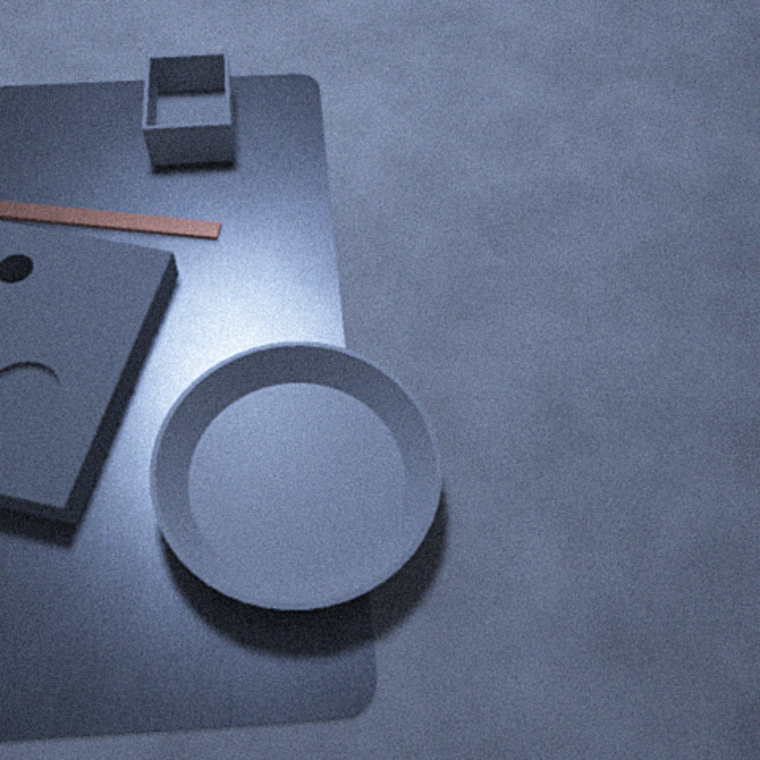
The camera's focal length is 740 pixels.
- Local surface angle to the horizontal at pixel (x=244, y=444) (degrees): 0 deg
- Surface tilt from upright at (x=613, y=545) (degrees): 90 deg
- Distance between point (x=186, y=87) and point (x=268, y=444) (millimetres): 302 mm
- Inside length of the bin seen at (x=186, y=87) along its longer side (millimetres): 71 mm
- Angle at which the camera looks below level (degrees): 59 deg
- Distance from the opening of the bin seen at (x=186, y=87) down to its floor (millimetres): 29 mm
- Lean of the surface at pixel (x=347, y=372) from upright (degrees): 37 deg
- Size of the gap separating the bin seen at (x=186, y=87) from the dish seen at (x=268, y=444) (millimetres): 172 mm
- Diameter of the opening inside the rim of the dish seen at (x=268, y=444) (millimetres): 140 mm
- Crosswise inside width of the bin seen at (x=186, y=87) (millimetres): 53 mm
